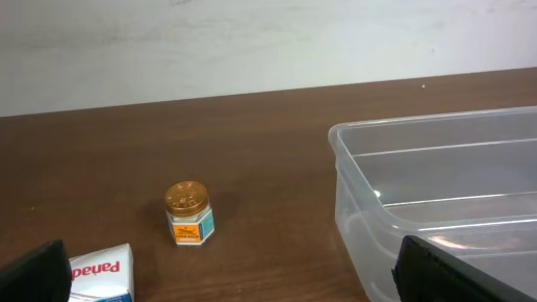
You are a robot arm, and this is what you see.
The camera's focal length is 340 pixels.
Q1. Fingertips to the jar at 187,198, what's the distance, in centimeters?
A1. 20.8

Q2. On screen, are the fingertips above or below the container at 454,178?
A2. below

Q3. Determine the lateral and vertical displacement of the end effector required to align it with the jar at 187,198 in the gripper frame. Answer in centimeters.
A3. left 4.3, down 10.8

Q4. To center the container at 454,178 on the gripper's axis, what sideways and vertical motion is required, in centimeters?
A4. right 21.3, down 10.9

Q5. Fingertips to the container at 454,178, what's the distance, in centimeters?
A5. 31.5

